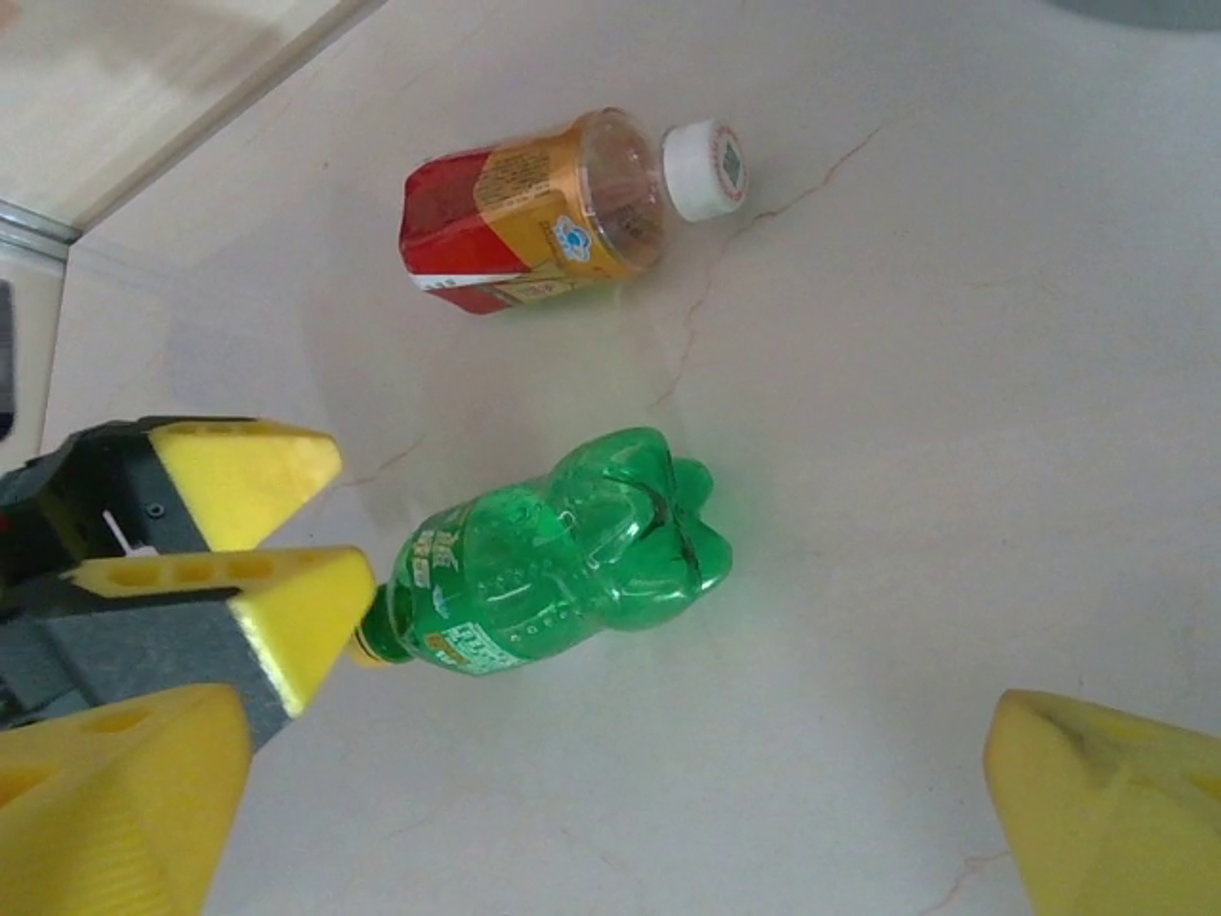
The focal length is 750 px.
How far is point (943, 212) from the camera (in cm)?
23.1
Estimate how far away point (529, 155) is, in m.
0.259
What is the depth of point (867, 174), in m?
0.247
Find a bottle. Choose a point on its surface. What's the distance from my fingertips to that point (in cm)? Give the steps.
Where the fingertips would meet: at (617, 726), depth ≈ 9.4 cm
Bottle: at (540, 218), depth ≈ 25.8 cm
Forward = object depth - fingertip depth = 25.8 - 9.4 = 16.4 cm
Right of the fingertips ≈ -2.4 cm
Down from the fingertips ≈ -11.6 cm
Distance = sqrt(forward^2 + right^2 + down^2) = sqrt(16.4^2 + (-2.4)^2 + (-11.6)^2) = 20.2 cm
